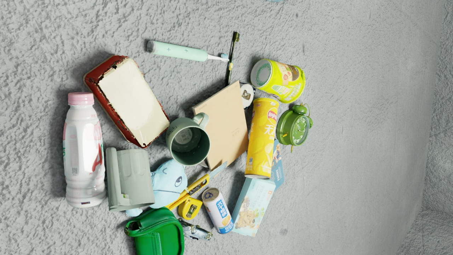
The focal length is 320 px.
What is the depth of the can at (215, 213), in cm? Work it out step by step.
Endpoints: (208, 188), (227, 233)
Real size: about 13.0 cm
Size in pixels = sqrt((227 - 208)^2 + (233 - 188)^2) = 49 px
Depth = focal length * real size / size in pixels = 320 * 13.0 / 49 = 84.9 cm
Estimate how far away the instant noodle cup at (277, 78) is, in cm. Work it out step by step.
Endpoints: (254, 65), (302, 92)
Real size: about 15.1 cm
Size in pixels = sqrt((302 - 254)^2 + (92 - 65)^2) = 55 px
Depth = focal length * real size / size in pixels = 320 * 15.1 / 55 = 87.9 cm
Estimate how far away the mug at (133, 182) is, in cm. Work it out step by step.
Endpoints: (130, 149), (130, 209)
Real size: about 11.0 cm
Size in pixels = 209 - 149 = 60 px
Depth = focal length * real size / size in pixels = 320 * 11.0 / 60 = 58.7 cm
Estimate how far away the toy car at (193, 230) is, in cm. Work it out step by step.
Endpoints: (178, 220), (212, 234)
Real size: about 9.3 cm
Size in pixels = sqrt((212 - 178)^2 + (234 - 220)^2) = 37 px
Depth = focal length * real size / size in pixels = 320 * 9.3 / 37 = 80.4 cm
